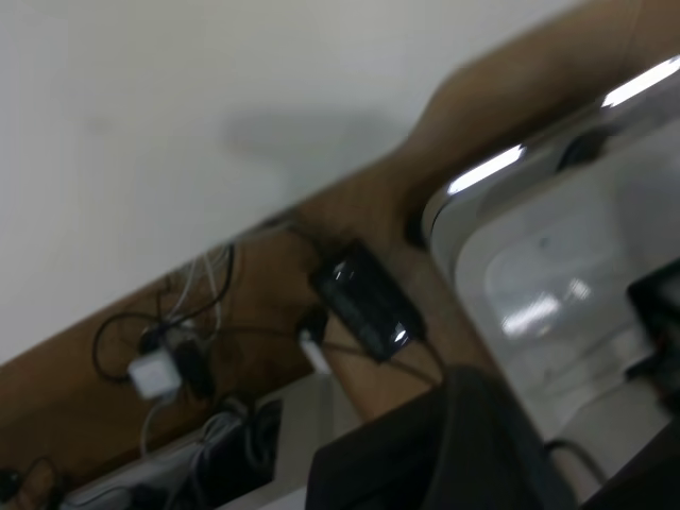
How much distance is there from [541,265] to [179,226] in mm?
479

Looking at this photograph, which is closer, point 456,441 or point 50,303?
point 456,441

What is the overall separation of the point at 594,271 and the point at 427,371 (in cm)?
79.6

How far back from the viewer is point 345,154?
41.8cm

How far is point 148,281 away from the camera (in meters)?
0.43

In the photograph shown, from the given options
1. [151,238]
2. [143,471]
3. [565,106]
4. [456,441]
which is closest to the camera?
[456,441]

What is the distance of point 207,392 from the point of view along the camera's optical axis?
1489 millimetres

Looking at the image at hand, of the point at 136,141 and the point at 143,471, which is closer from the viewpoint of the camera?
the point at 136,141

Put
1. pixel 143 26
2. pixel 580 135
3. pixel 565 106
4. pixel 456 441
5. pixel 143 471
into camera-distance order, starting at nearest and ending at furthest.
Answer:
pixel 456 441
pixel 143 26
pixel 580 135
pixel 565 106
pixel 143 471

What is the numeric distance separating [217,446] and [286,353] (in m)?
0.25

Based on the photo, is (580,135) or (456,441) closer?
(456,441)

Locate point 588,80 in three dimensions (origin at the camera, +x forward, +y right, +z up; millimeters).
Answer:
(1307, 479, 364)

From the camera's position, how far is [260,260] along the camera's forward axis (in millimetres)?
1408

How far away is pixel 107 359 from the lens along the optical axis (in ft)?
4.83

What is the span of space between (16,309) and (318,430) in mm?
913

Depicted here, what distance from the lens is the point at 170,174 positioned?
41.5 cm

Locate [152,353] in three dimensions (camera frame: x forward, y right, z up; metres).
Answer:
(1.416, -0.422, -0.196)

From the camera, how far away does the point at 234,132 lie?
410 millimetres

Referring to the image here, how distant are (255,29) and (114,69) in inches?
3.48

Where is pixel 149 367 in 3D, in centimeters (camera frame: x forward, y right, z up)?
(140.5, -42.5, -22.4)

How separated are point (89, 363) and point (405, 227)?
0.77 m

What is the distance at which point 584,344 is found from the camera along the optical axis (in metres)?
0.80

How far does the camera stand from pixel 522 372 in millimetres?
806
